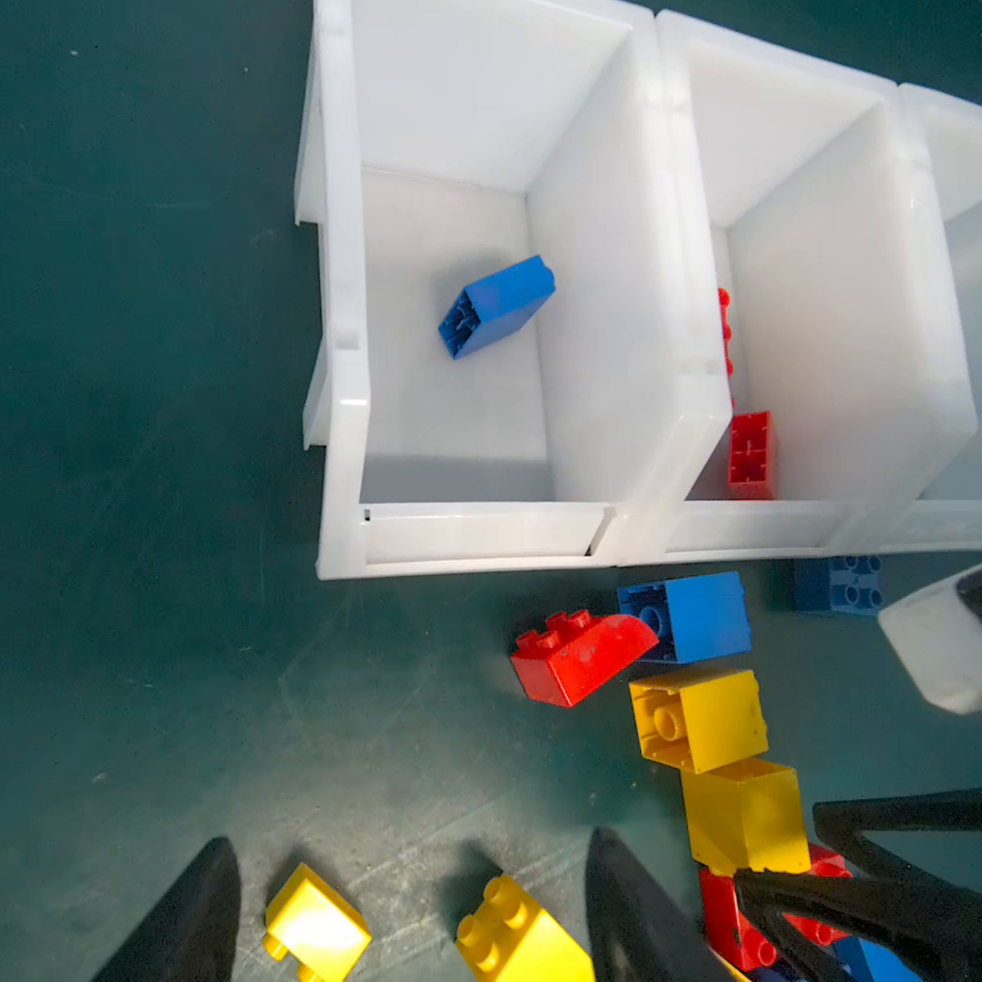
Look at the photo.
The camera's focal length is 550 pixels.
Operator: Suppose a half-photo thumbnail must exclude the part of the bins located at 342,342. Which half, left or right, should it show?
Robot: right
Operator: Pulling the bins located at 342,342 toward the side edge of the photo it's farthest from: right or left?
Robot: right
